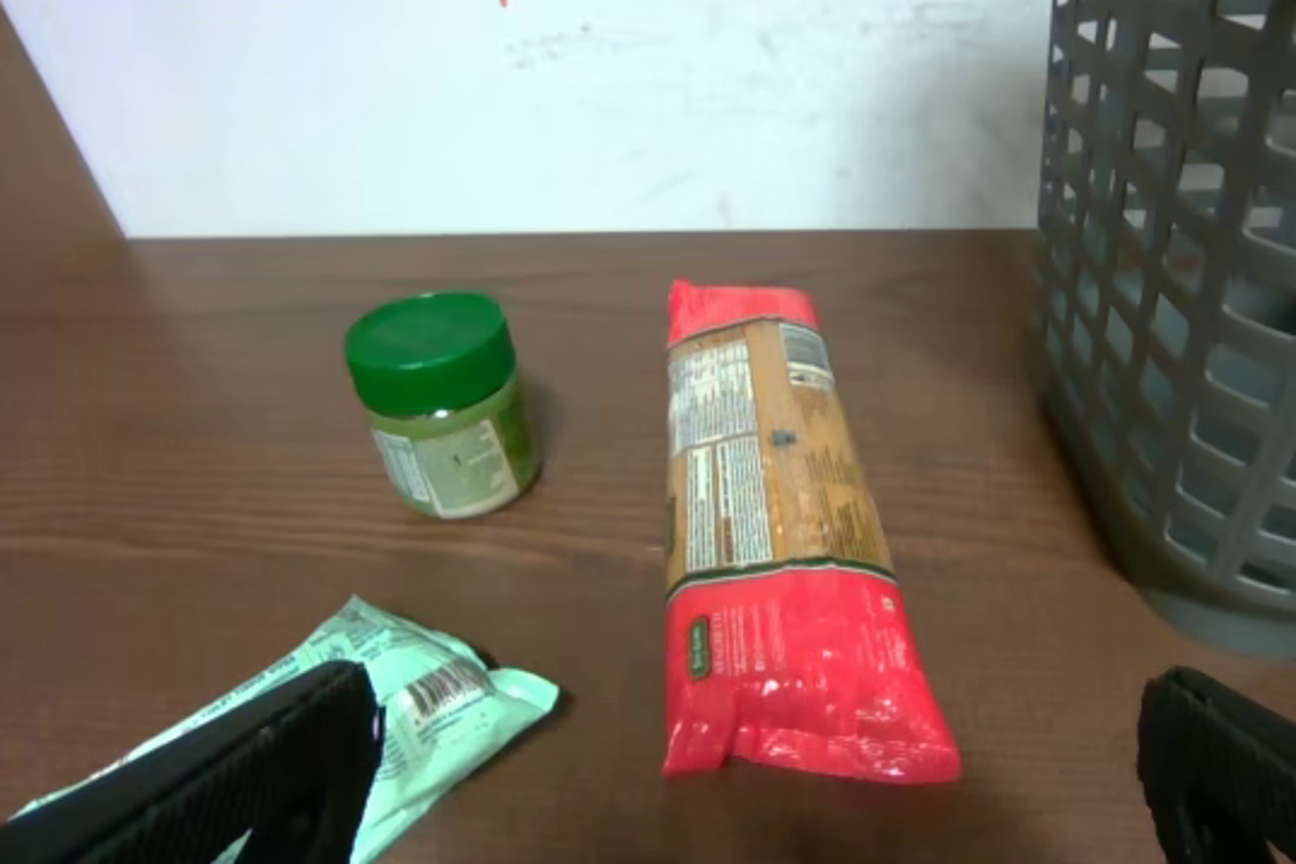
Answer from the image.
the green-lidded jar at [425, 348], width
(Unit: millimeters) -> 60
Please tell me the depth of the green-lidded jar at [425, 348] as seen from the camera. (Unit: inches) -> 12.4
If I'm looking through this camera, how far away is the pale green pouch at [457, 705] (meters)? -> 0.240
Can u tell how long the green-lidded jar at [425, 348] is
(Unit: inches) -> 3.9
